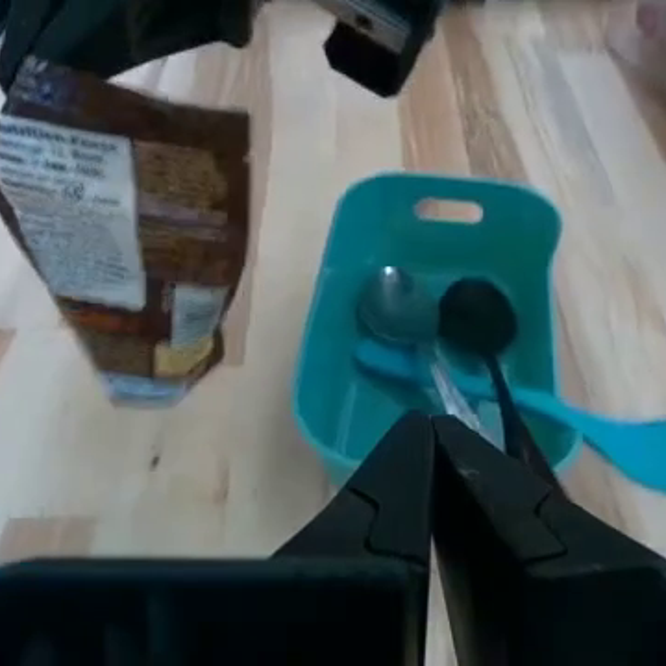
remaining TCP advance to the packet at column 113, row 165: 7 centimeters.
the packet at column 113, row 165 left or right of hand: Left.
